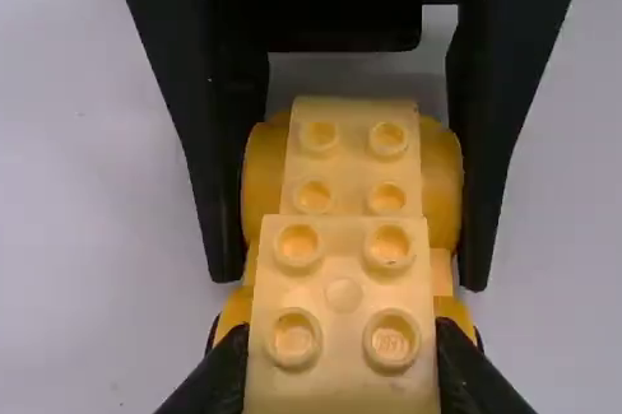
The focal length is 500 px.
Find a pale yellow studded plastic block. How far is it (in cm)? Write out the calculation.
Pixel: (339, 382)
Endpoints: (249, 342), (433, 342)
Size in the image = 433 - 249 = 184 px
Real size: about 3.1 cm
Depth = focal length * real size / size in the image = 500 * 3.1 / 184 = 8.4 cm
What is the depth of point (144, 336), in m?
0.14
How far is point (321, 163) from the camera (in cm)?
11.5
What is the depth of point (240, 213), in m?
0.12
